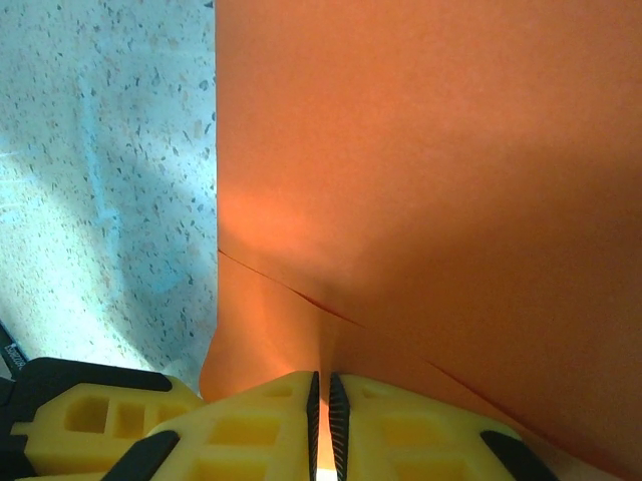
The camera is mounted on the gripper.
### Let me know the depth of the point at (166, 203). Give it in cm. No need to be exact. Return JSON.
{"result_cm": 12}

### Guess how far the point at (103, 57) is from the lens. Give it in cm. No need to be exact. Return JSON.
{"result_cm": 12}

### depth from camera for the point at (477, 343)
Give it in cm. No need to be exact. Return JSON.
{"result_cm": 7}

